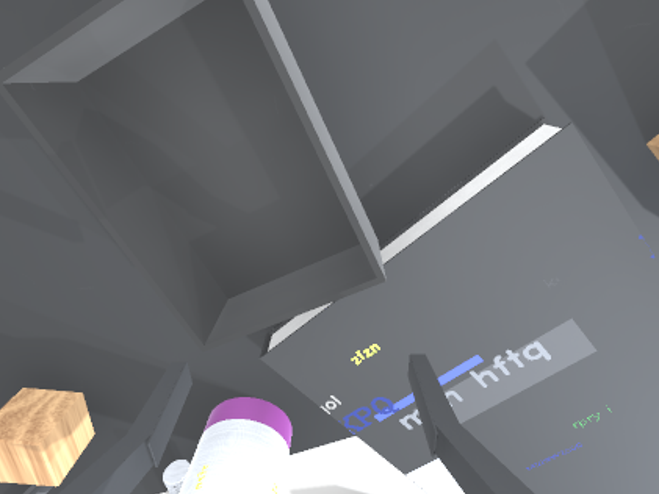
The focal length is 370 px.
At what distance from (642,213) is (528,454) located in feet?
0.42

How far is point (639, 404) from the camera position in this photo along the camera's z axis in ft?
0.57

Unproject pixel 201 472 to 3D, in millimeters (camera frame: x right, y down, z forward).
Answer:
(-60, 105, 169)

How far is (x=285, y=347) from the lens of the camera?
0.549 feet

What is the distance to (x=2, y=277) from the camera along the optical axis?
179 millimetres

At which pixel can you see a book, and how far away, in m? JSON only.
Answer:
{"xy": [526, 344], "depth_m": 0.162}

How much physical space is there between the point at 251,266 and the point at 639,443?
0.21 meters

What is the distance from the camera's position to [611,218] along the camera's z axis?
138 mm

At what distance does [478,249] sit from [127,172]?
13.9 cm

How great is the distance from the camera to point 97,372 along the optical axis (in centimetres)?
20.3

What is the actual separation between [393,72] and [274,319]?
10.1 centimetres

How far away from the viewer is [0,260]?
0.576 ft

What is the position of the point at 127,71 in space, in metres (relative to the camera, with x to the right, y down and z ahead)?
(-0.074, -0.064, 0.138)

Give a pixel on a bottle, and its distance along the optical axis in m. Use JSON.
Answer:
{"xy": [232, 486], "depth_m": 0.161}

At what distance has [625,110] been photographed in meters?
0.14

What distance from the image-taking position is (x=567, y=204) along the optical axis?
136 mm

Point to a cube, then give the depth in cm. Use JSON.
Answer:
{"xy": [36, 436], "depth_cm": 18.1}
